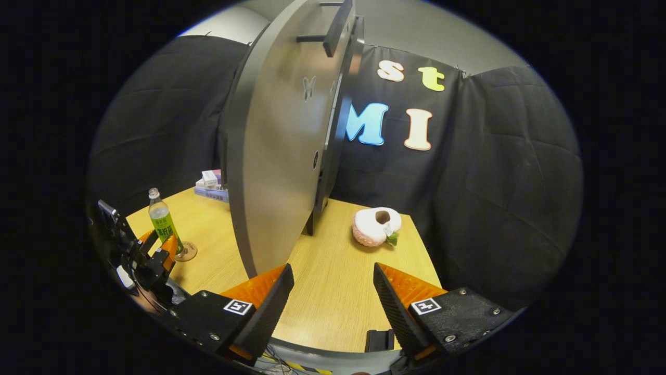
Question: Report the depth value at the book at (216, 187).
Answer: Approx. 0.524 m

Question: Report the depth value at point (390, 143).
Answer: Approx. 0.851 m

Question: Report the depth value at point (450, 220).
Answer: Approx. 0.729 m

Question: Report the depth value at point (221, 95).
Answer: Approx. 0.684 m

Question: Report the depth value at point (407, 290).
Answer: Approx. 0.089 m

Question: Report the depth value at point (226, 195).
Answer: Approx. 0.525 m

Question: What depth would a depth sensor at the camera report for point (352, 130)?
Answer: Approx. 0.851 m

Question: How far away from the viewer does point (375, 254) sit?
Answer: Approx. 0.483 m

